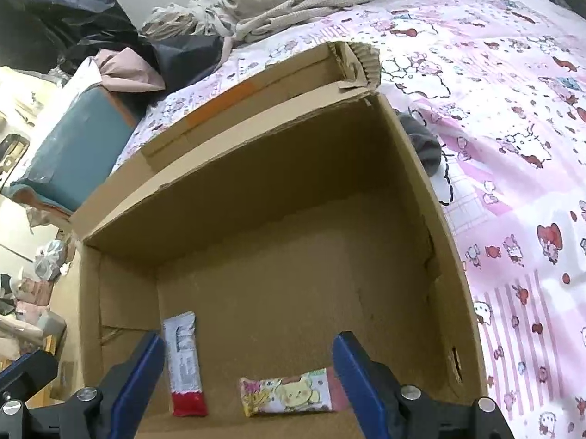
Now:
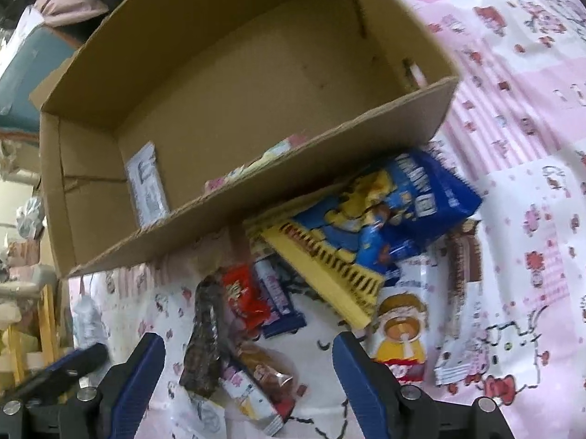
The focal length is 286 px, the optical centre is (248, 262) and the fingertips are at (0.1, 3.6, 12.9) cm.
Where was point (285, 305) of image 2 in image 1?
out of view
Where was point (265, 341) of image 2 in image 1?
out of view
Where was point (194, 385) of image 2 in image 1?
out of view
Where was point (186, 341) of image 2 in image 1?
out of view
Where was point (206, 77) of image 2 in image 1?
[258, 261]
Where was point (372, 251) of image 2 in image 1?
out of view
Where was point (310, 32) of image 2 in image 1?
[373, 245]
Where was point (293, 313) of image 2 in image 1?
out of view
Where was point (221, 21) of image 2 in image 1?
[284, 204]
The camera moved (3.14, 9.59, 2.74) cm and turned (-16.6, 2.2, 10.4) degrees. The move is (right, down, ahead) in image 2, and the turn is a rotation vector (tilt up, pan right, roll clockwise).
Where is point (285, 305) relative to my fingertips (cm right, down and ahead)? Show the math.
Same point in image 1: out of view, so can't triangulate
Depth ≈ 18.2 cm
Right of the camera = (x - centre x) × depth / focal length = (285 - 248) × 18.2 / 286 = 2.4 cm
Down from the camera = (y - centre y) × depth / focal length = (305 - 262) × 18.2 / 286 = 2.7 cm
Offset = (right, down, depth) - fingertips = (2.4, 2.7, 18.2) - (0.1, 3.6, 12.9) = (2.3, -0.9, 5.3) cm
If I closed now, would that point be between the fingertips? no
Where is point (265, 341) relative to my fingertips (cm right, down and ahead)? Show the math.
Same point in image 1: out of view, so can't triangulate
Depth ≈ 19.5 cm
Right of the camera = (x - centre x) × depth / focal length = (265 - 248) × 19.5 / 286 = 1.2 cm
Down from the camera = (y - centre y) × depth / focal length = (341 - 262) × 19.5 / 286 = 5.4 cm
Offset = (right, down, depth) - fingertips = (1.2, 5.4, 19.5) - (0.1, 3.6, 12.9) = (1.1, 1.8, 6.6) cm
If I closed now, would that point be between the fingertips? no
